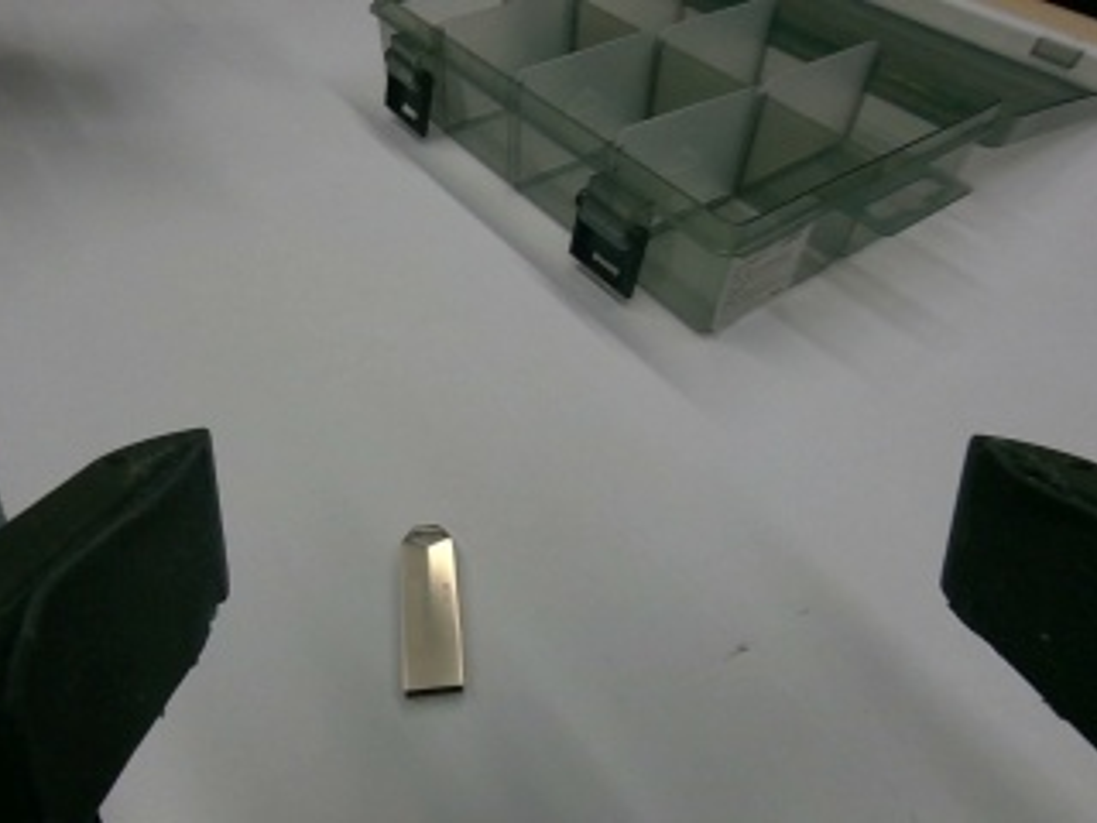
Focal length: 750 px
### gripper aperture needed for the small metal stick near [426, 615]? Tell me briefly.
It measures about 1.3 centimetres.

